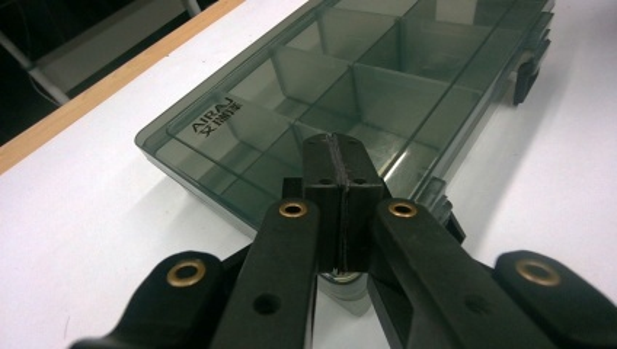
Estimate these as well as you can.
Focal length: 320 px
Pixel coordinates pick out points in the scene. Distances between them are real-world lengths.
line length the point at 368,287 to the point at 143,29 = 178.9 centimeters.
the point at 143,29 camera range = 150.6 centimeters.
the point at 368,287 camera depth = 8.8 centimeters.
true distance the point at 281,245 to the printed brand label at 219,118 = 11.1 centimeters.
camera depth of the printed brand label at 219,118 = 16.0 centimeters.
